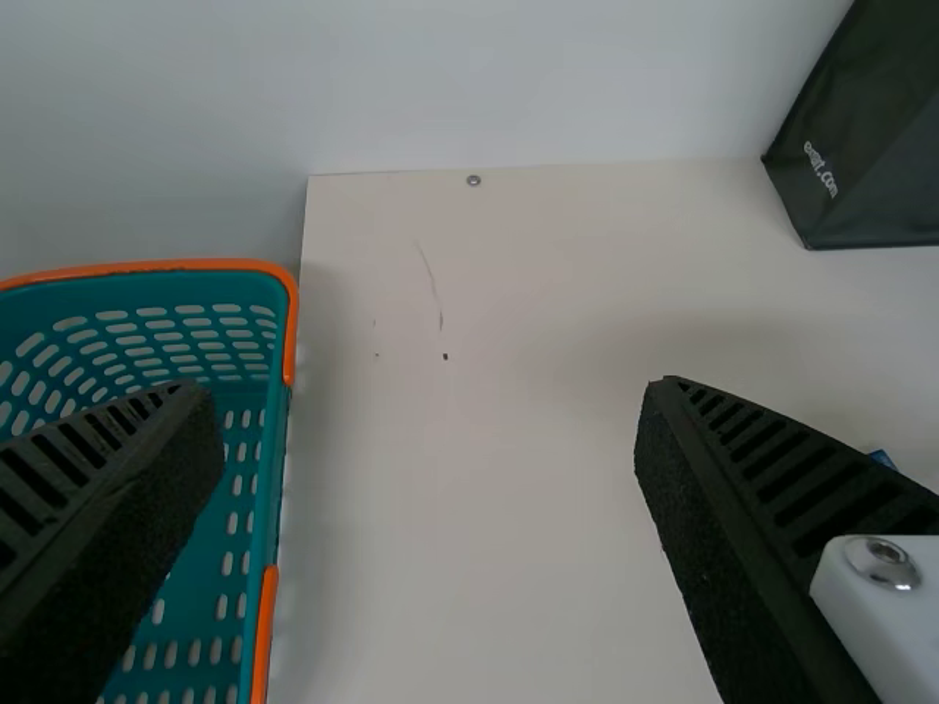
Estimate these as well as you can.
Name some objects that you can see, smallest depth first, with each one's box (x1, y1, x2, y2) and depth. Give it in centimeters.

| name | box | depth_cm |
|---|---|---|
| black fabric bag | [763, 0, 939, 249] | 49.4 |
| teal plastic basket | [0, 260, 296, 704] | 51.3 |

